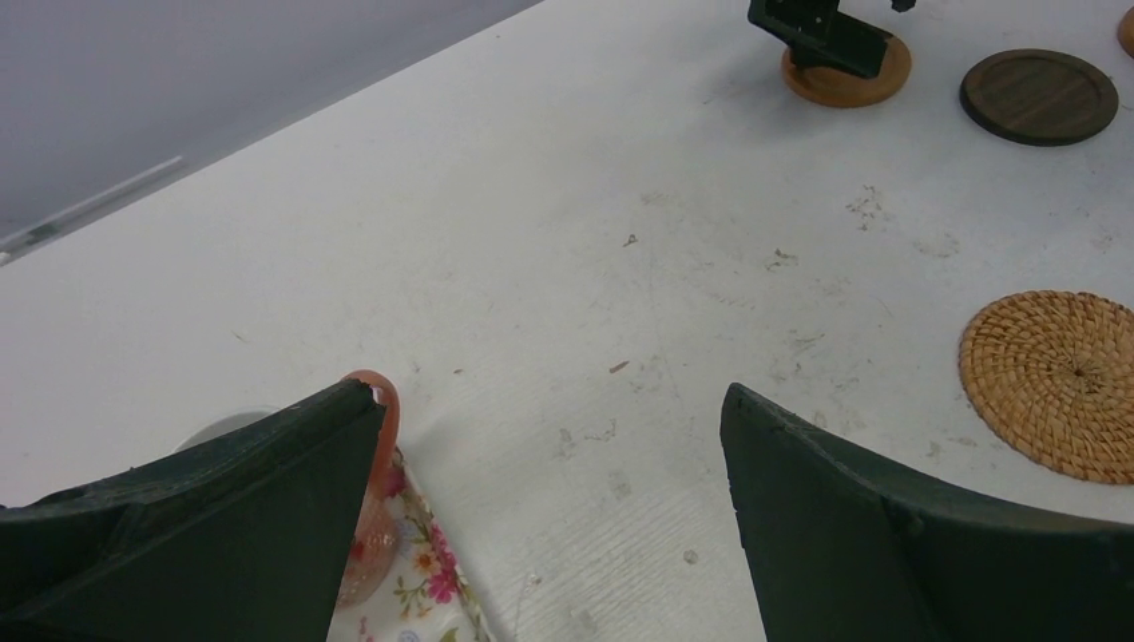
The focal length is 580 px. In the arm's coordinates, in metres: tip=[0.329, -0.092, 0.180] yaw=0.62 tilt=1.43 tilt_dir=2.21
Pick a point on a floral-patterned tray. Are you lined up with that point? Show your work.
Floral-patterned tray: pixel (423, 607)
Spot straight below the gripper: (601, 534)
Gap right in the image ≈ -0.090 m
Gap up in the image ≈ -0.034 m
Image right, in the arm's axes = (cos(yaw), sin(yaw)) = (cos(0.62), sin(0.62)) = (0.814, 0.581)
Image up, in the arm's axes = (-sin(yaw), cos(yaw)) = (-0.581, 0.814)
Move = gap right * image right + gap up * image up = -0.090 * (0.814, 0.581) + (-0.034) * (-0.581, 0.814) = (-0.054, -0.080) m
Target = tip + move = (0.329, -0.092) + (-0.054, -0.080) = (0.275, -0.172) m
Distance to move = sqrt((-0.054)^2 + (-0.080)^2) = 0.097 m
Lined up (within 0.02 m)? 0.097 >= 0.02, so no
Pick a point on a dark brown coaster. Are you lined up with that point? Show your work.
Dark brown coaster: pixel (1037, 94)
Spot straight below the gripper: (601, 534)
Gap right in the image ≈ 0.302 m
Gap up in the image ≈ 0.277 m
Image right, in the arm's axes = (cos(yaw), sin(yaw)) = (cos(0.62), sin(0.62)) = (0.814, 0.581)
Image up, in the arm's axes = (-sin(yaw), cos(yaw)) = (-0.581, 0.814)
Move = gap right * image right + gap up * image up = 0.302 * (0.814, 0.581) + 0.277 * (-0.581, 0.814) = (0.085, 0.401) m
Target = tip + move = (0.329, -0.092) + (0.085, 0.401) = (0.414, 0.309) m
Distance to move = sqrt(0.085^2 + 0.401^2) = 0.410 m
Lined up (within 0.02 m)? 0.410 >= 0.02, so no
